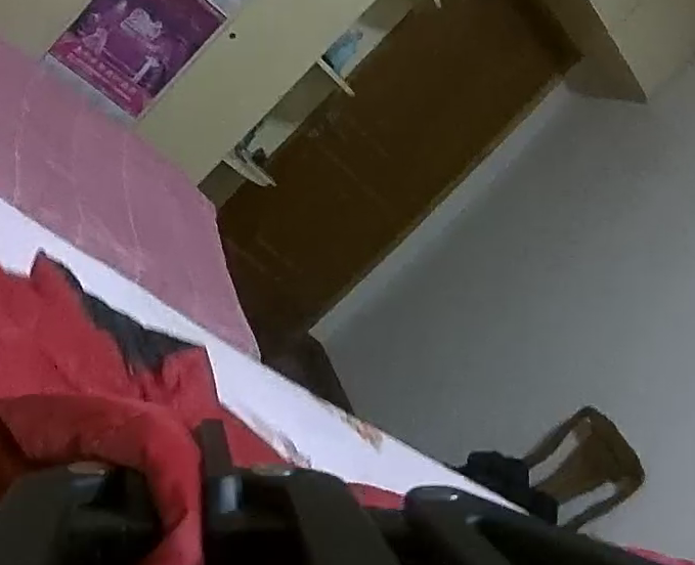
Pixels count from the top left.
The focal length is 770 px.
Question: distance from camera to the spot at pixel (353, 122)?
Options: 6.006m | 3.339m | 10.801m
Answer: 3.339m

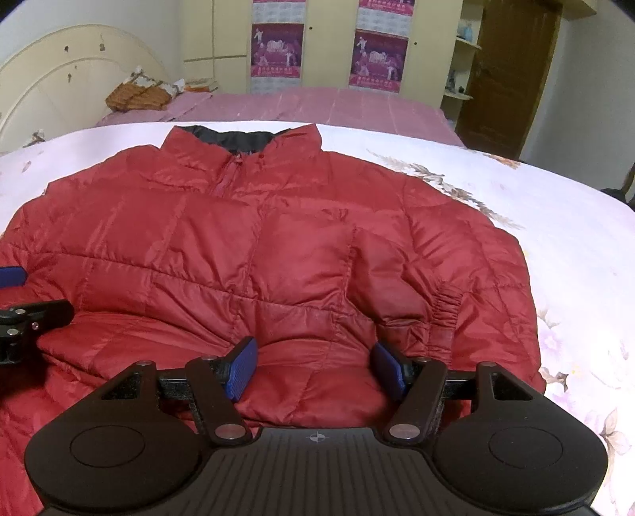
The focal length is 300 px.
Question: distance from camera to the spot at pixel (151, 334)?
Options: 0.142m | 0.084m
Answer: 0.142m

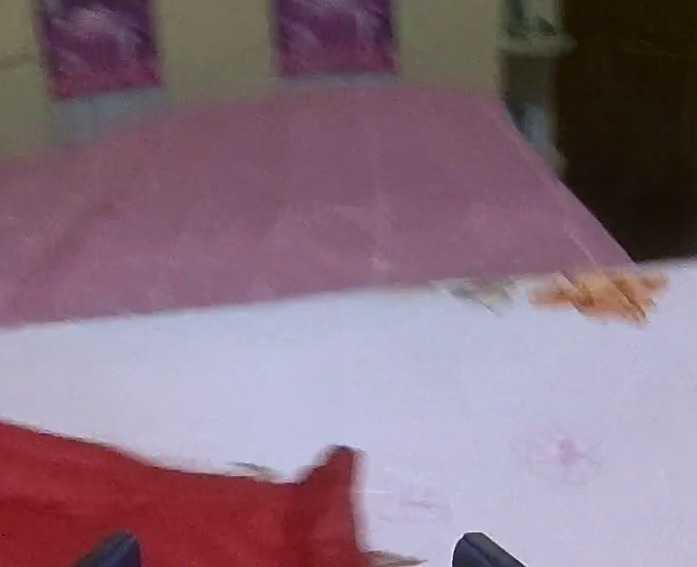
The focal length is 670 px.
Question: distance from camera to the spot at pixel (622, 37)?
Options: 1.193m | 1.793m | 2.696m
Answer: 2.696m

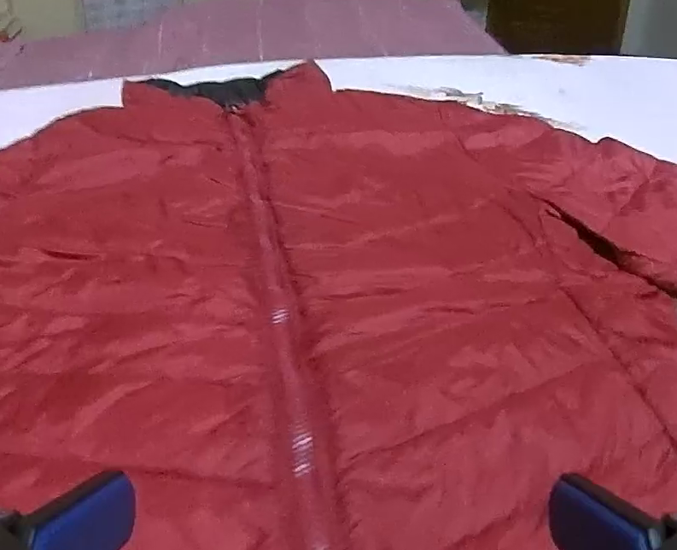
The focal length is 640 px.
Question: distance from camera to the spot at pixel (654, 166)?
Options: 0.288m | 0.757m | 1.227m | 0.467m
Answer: 0.467m

